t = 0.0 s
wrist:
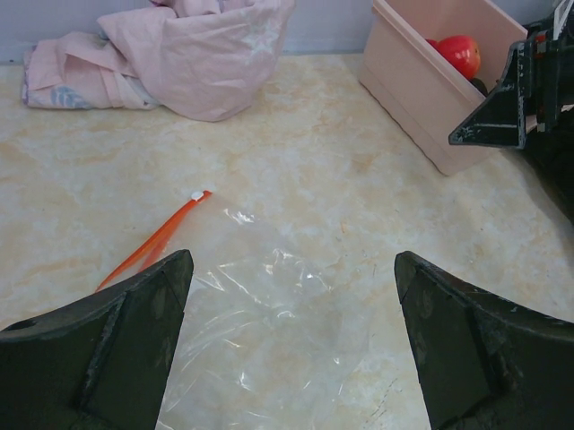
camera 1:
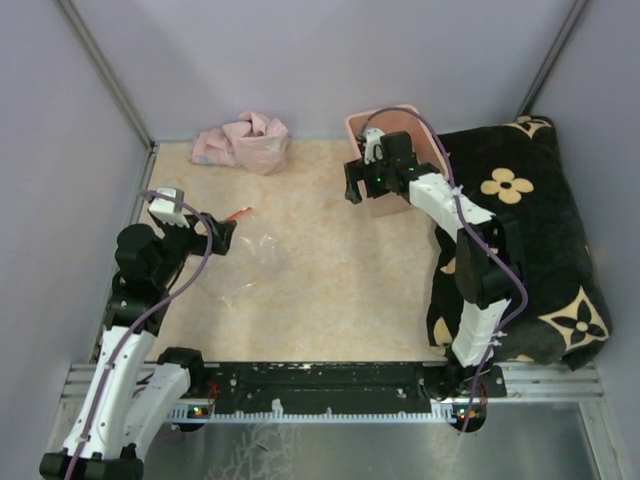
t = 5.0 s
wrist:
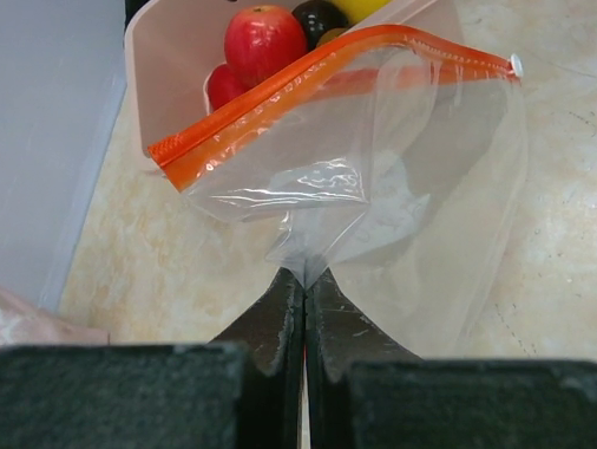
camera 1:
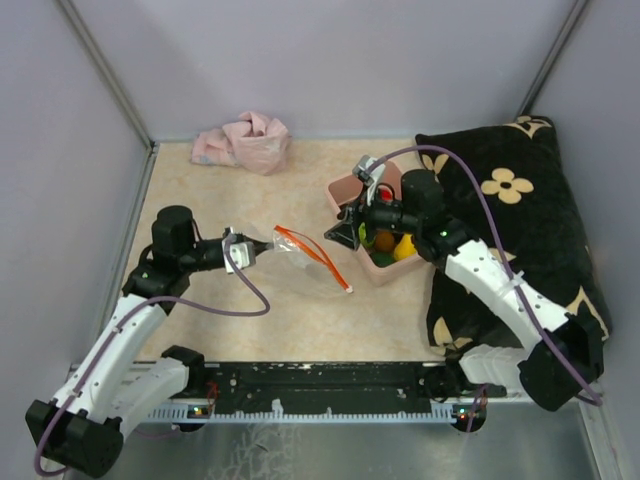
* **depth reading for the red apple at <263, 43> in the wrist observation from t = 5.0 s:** 410 millimetres
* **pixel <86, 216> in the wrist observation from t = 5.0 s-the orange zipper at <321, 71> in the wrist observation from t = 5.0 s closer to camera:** The orange zipper at <321, 71> in the wrist observation from t = 5.0 s
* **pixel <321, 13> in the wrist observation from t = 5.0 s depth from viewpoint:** 438 millimetres
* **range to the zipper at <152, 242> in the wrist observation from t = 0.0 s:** 403 millimetres
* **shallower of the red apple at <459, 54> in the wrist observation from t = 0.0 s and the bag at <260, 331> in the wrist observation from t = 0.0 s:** The bag
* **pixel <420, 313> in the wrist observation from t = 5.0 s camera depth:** 343 millimetres
